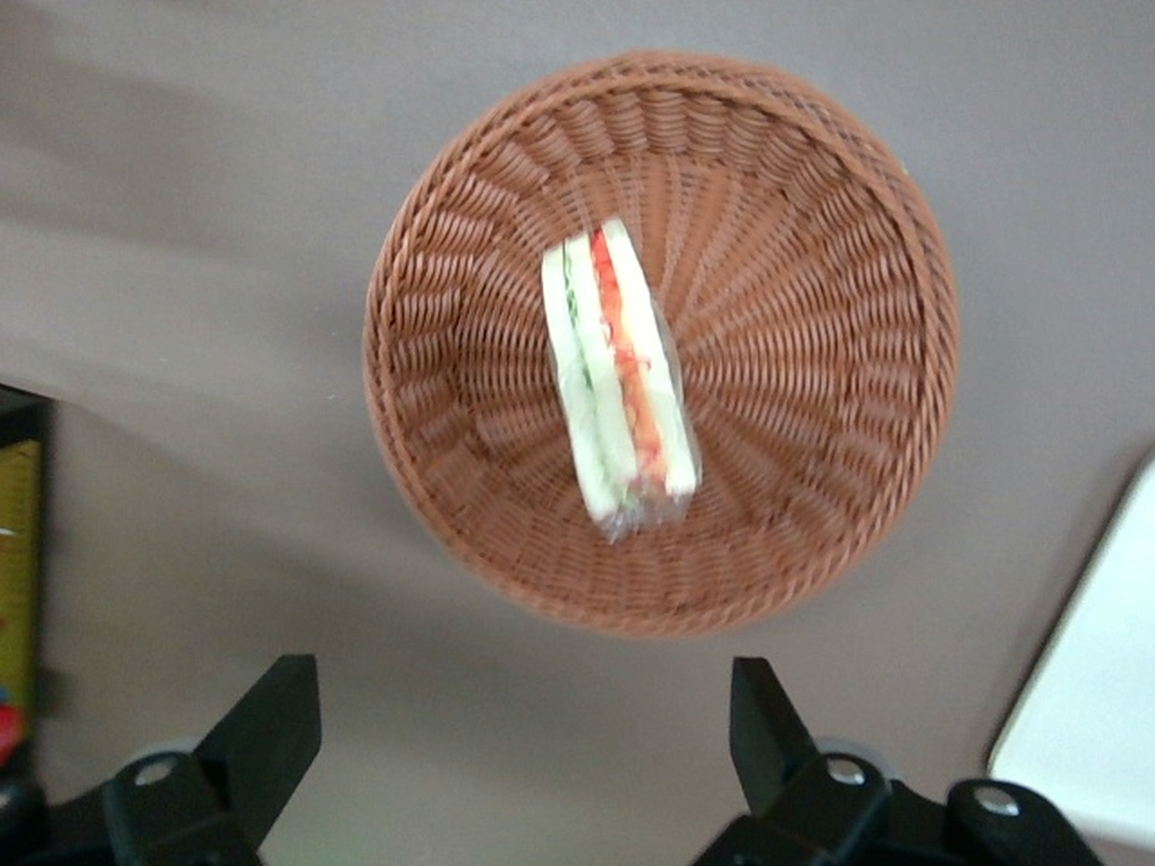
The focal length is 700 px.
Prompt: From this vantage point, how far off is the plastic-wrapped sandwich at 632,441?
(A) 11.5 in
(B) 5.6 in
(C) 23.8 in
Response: (A) 11.5 in

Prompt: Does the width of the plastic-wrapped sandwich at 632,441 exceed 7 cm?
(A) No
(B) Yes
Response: (A) No

